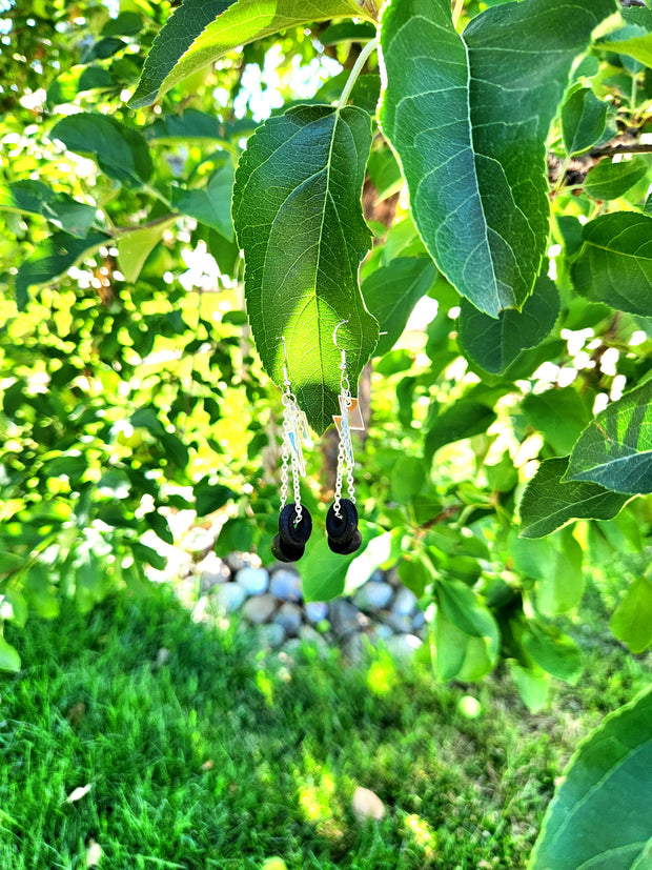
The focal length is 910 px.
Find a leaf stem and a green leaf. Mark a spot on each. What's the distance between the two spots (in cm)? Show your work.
Leaf stem: at (357, 73), depth ≈ 21.8 cm
Green leaf: at (305, 248), depth ≈ 22.4 cm
Gap across the image ≈ 4.3 cm
Depth gap = 22.4 − 21.8 = 0.6 cm
Total distance = √(gap across the image² + depth gap²) = √(4.3² + 0.6²) = 4.3 cm
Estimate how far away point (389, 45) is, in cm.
18.3
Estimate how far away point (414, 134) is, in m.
0.183
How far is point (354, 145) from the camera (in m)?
0.217
